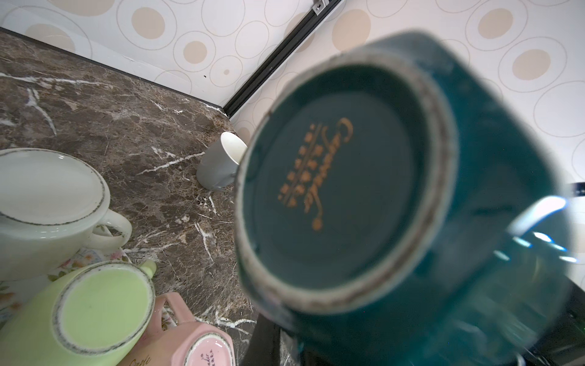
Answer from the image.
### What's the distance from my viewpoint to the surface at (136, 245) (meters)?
0.273 m

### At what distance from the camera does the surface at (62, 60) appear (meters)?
0.325 m

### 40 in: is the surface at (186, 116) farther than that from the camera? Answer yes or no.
no

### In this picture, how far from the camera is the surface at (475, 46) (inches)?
18.4 in

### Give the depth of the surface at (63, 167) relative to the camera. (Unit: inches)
7.2 in

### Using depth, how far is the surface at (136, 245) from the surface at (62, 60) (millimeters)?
310 mm

